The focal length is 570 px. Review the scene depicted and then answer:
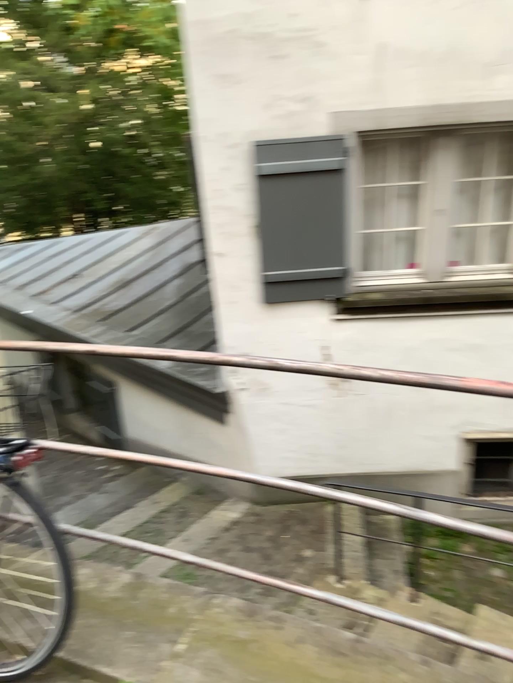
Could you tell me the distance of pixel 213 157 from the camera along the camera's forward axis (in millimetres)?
4055

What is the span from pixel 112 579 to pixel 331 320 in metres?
2.93

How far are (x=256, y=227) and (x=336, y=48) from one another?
130 cm

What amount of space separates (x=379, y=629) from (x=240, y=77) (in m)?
3.49

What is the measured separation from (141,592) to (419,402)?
321cm

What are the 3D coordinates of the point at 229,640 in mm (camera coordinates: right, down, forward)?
(-83, 900, 1692)

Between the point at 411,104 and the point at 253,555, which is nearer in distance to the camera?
the point at 411,104

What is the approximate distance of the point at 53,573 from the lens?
80.7 inches

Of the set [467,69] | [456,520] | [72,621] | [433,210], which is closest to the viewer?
[456,520]

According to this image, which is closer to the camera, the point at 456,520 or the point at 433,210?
the point at 456,520

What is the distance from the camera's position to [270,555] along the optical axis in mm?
4441

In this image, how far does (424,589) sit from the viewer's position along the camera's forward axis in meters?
3.83

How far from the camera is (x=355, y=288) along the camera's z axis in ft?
14.7

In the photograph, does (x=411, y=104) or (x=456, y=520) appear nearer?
(x=456, y=520)

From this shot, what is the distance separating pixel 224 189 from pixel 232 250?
0.46 meters

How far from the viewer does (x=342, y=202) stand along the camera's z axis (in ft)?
13.6

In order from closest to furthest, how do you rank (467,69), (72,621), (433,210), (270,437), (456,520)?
(456,520)
(72,621)
(467,69)
(433,210)
(270,437)

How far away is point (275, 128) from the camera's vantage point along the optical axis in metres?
3.98

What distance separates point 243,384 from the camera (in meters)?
4.82

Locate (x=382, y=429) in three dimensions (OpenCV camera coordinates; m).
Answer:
(1.06, 0.77, 4.82)

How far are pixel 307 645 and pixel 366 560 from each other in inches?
119

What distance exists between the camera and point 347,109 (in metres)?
3.94

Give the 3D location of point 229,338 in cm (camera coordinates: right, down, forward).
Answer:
(-23, -1, 462)
